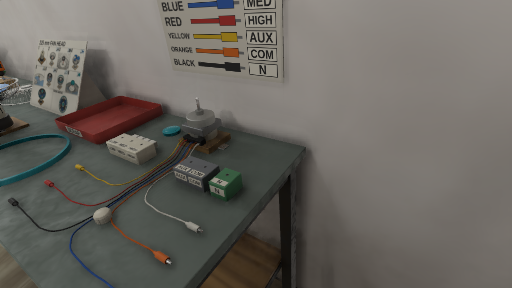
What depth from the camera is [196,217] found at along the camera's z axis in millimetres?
523

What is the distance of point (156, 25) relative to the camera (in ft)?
2.746

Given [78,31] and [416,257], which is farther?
[78,31]

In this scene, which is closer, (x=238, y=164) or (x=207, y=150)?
(x=238, y=164)

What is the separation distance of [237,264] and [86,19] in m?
1.101

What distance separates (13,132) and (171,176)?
2.469 feet

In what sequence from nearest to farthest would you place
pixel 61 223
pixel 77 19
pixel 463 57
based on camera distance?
pixel 463 57 < pixel 61 223 < pixel 77 19

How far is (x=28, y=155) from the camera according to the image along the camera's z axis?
2.614ft

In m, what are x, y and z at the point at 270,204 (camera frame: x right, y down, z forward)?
(0.052, 0.217, 0.941)

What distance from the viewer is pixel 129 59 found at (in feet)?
3.276

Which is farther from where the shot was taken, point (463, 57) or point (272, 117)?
point (272, 117)

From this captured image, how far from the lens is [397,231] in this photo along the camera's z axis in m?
0.703

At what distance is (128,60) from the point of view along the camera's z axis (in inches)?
39.56

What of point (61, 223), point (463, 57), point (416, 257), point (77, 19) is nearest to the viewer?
point (463, 57)

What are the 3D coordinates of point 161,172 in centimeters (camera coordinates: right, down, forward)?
(-23.9, 7.2, 66.3)

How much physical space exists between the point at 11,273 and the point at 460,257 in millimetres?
1965

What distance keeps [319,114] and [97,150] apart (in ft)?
2.166

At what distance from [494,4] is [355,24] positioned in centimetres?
21.1

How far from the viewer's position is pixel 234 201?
0.555m

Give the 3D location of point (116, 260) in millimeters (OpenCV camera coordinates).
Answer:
(-239, 200, 449)

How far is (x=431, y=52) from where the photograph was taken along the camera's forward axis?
48.4 cm

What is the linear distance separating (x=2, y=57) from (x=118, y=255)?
2104 mm

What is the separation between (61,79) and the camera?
106.8 cm
